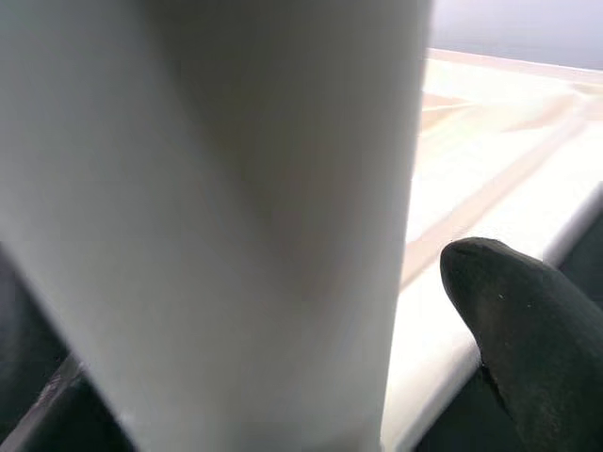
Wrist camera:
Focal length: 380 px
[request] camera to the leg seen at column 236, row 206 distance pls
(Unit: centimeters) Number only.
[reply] 6.1
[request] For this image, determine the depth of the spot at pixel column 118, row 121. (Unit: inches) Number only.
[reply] 2.3
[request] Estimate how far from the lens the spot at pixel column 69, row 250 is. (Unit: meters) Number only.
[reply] 0.073
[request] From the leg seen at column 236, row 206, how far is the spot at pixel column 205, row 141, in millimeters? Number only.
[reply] 11
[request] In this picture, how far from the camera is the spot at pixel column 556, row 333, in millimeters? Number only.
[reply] 62
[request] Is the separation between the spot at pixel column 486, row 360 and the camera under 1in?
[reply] No.
